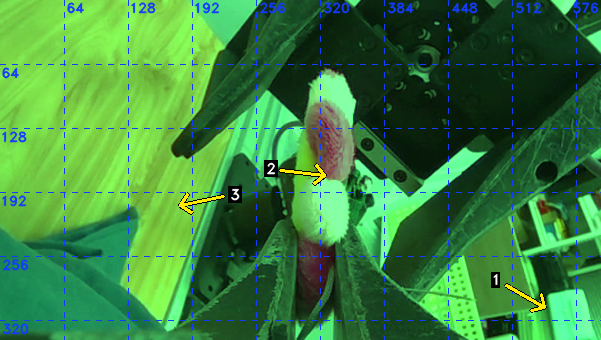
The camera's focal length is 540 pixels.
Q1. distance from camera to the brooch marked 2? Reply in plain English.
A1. Roughly 4.8 inches from the viewpoint.

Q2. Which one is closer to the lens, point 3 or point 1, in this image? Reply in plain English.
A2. point 3

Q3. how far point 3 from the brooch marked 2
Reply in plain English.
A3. ~16.1 inches

